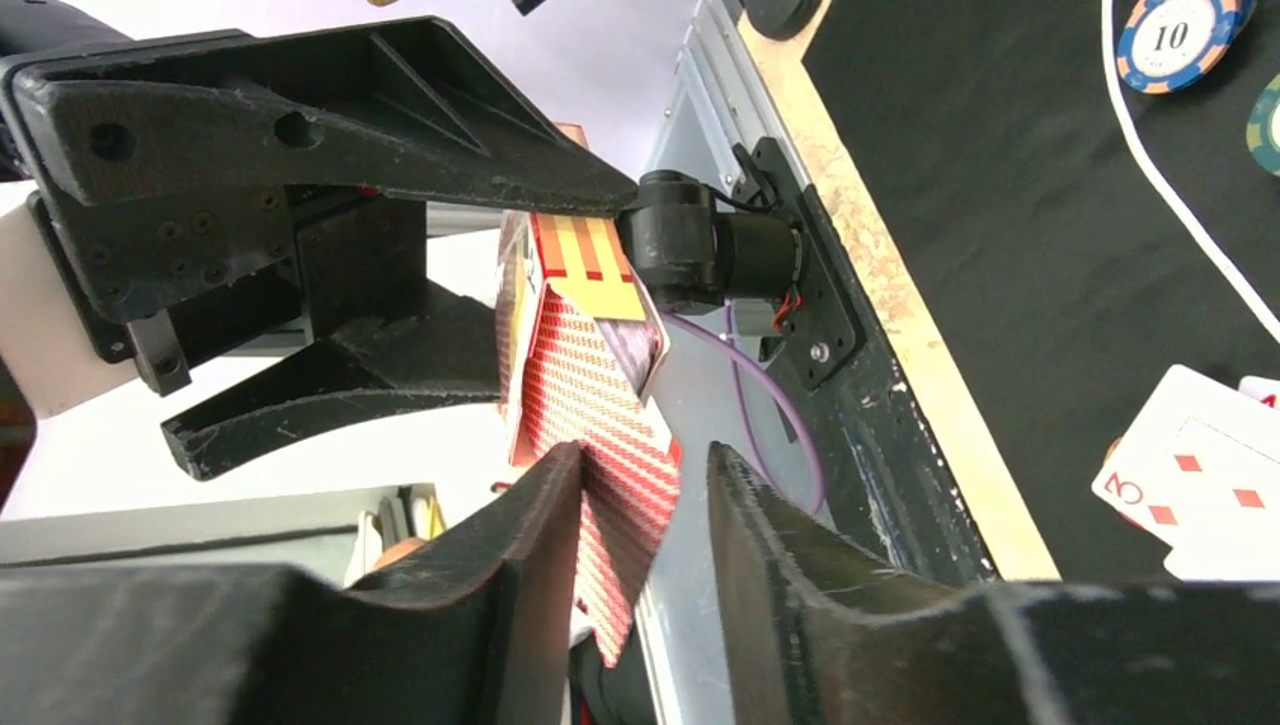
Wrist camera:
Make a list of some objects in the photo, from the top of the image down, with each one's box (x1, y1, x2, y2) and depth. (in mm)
- blue poker chip: [1115, 0, 1256, 95], 246 mm
- white playing card: [1091, 366, 1280, 551], 245 mm
- white playing card: [1164, 538, 1280, 582], 236 mm

